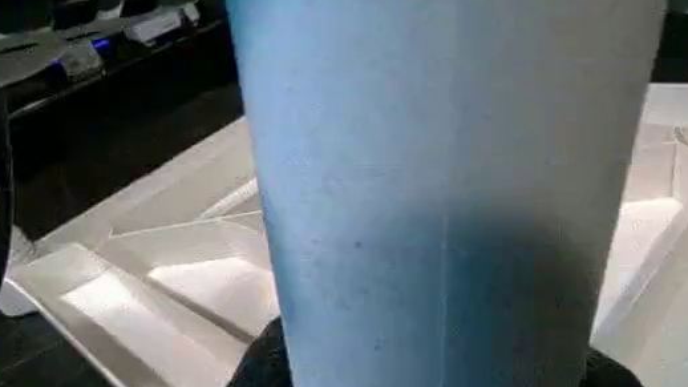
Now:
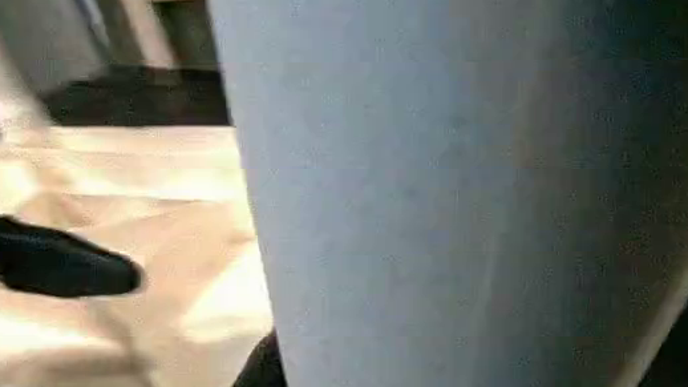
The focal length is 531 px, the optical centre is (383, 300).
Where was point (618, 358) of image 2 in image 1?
on the gripper
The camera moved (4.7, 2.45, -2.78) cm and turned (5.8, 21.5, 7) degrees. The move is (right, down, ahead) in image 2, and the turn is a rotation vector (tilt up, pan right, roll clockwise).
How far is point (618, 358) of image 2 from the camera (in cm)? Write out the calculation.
Match in image 1: it moves with the camera, so can't triangulate
Estimated depth ≈ 5.3 cm
